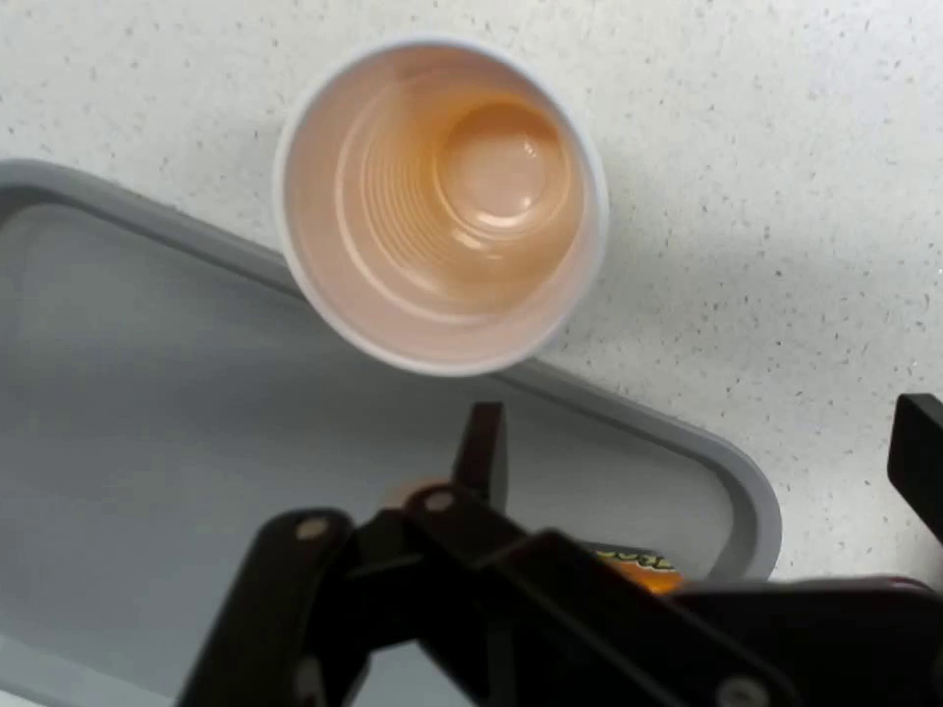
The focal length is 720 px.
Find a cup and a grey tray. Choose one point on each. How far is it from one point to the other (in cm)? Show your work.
Cup: pixel (442, 204), depth ≈ 30.6 cm
Grey tray: pixel (158, 410), depth ≈ 35.5 cm
Gap across the image ≈ 17.5 cm
Depth gap = 35.5 - 30.6 = 4.9 cm
Distance = √(gap across the image² + depth gap²) = √(17.5² + 4.9²) = 18.2 cm
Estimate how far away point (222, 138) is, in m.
0.311
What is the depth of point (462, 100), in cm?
27.3
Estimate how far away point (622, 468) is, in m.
0.346
